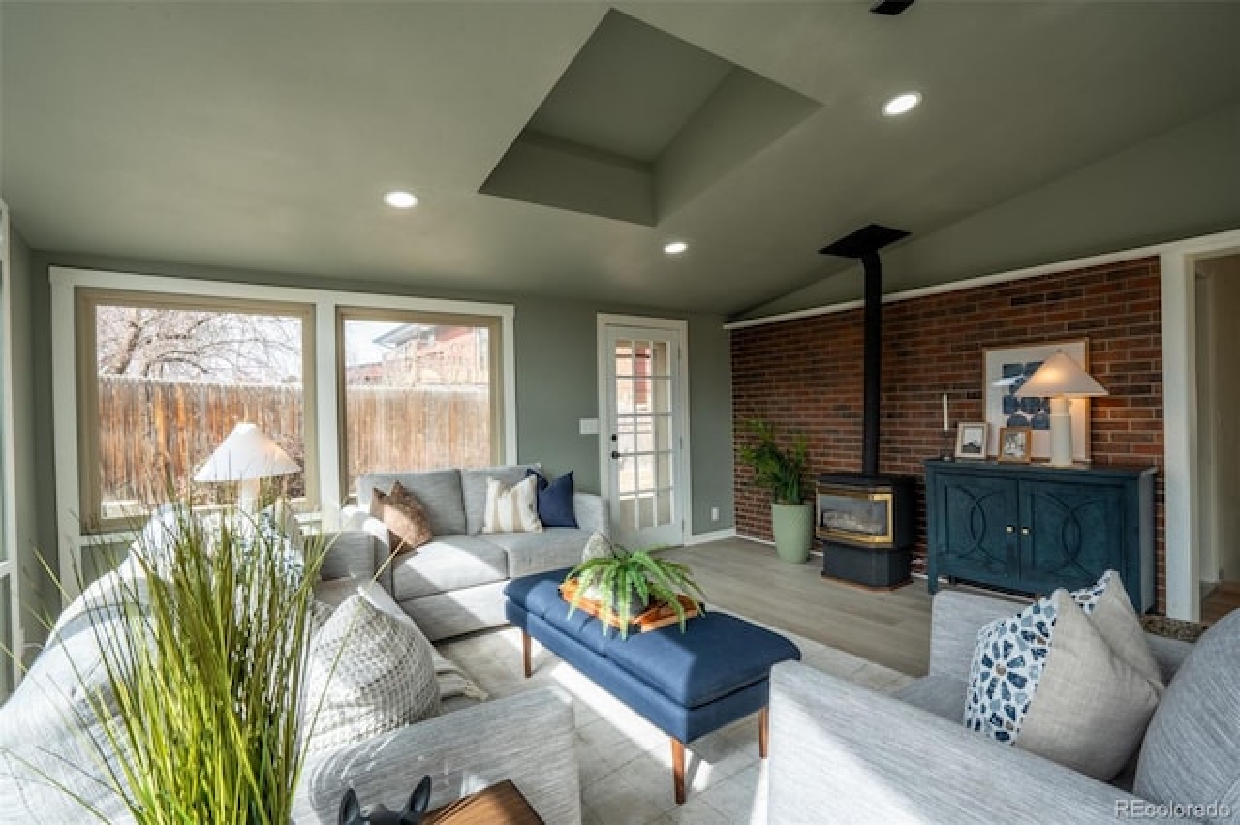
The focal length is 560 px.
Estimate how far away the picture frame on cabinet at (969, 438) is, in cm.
379.7
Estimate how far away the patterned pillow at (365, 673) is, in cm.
119.4
